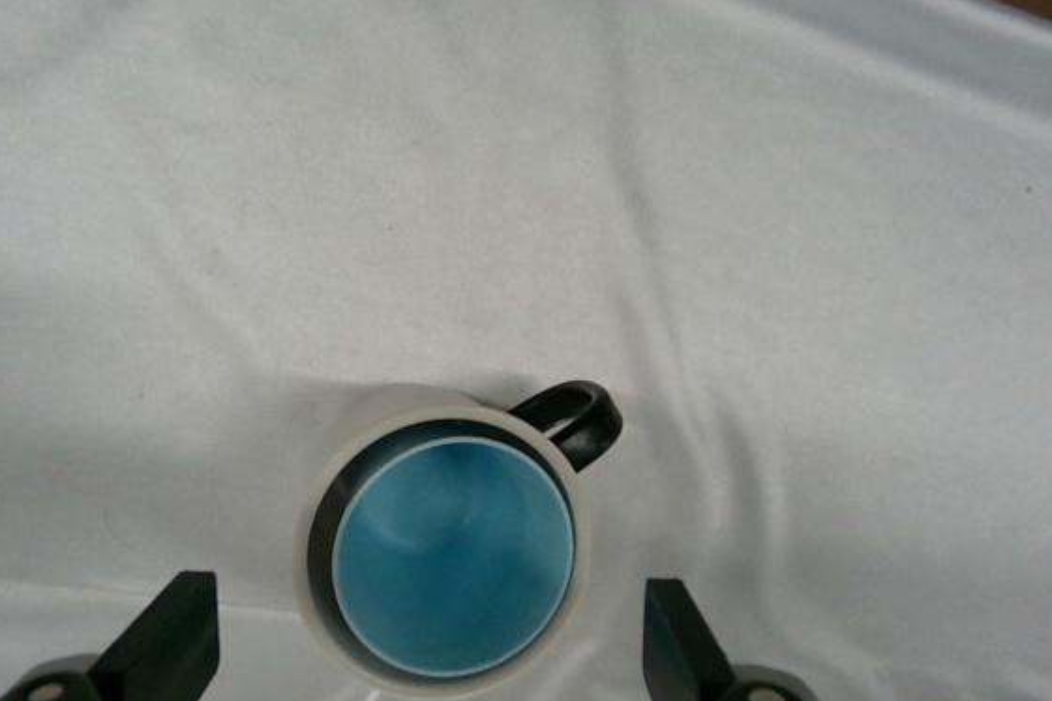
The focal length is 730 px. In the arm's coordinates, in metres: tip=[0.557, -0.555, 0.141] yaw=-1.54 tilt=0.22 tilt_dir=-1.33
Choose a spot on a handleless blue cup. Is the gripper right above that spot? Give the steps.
Handleless blue cup: pixel (456, 559)
Spot straight below the gripper: (385, 479)
Offset right in the picture ≈ 0.026 m
Offset up in the picture ≈ -0.032 m
Picture right, in the arm's axes = (cos(yaw), sin(yaw)) = (cos(-1.54), sin(-1.54)) = (0.031, -1.000)
Picture up, in the arm's axes = (-sin(yaw), cos(yaw)) = (1.000, 0.031)
Move = offset right · picture right + offset up · picture up = 0.026 · (0.031, -1.000) + (-0.032) · (1.000, 0.031) = (-0.031, -0.027) m
Goal = tip + move = (0.557, -0.555) + (-0.031, -0.027) = (0.526, -0.582) m
Length of the move = √((-0.031)² + (-0.027)²) = 0.041 m
Lined up (within 0.02 m)? 0.041 ≥ 0.02, so no
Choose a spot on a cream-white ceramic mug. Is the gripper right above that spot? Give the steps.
Cream-white ceramic mug: pixel (364, 437)
Spot straight below the gripper: (385, 479)
Offset right in the picture ≈ -0.012 m
Offset up in the picture ≈ 0.030 m
Picture right, in the arm's axes = (cos(yaw), sin(yaw)) = (cos(-1.54), sin(-1.54)) = (0.031, -1.000)
Picture up, in the arm's axes = (-sin(yaw), cos(yaw)) = (1.000, 0.031)
Move = offset right · picture right + offset up · picture up = -0.012 · (0.031, -1.000) + 0.030 · (1.000, 0.031) = (0.030, 0.013) m
Goal = tip + move = (0.557, -0.555) + (0.030, 0.013) = (0.587, -0.542) m
Length of the move = √(0.030² + 0.013²) = 0.033 m
Lined up (within 0.02 m)? 0.033 ≥ 0.02, so no
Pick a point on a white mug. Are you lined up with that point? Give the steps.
White mug: pixel (336, 615)
Spot straight below the gripper: (385, 479)
Offset right in the picture ≈ -0.022 m
Offset up in the picture ≈ -0.025 m
Picture right, in the arm's axes = (cos(yaw), sin(yaw)) = (cos(-1.54), sin(-1.54)) = (0.031, -1.000)
Picture up, in the arm's axes = (-sin(yaw), cos(yaw)) = (1.000, 0.031)
Move = offset right · picture right + offset up · picture up = -0.022 · (0.031, -1.000) + (-0.025) · (1.000, 0.031) = (-0.026, 0.021) m
Goal = tip + move = (0.557, -0.555) + (-0.026, 0.021) = (0.531, -0.534) m
Length of the move = √((-0.026)² + 0.021²) = 0.033 m
Lined up (within 0.02 m)? 0.033 ≥ 0.02, so no
